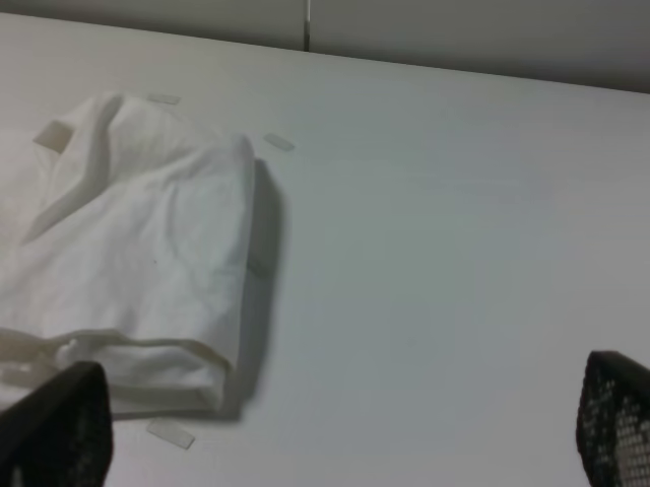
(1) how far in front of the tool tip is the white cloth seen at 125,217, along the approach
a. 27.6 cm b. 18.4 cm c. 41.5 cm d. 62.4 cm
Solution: a
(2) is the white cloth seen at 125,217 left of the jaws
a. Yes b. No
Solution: a
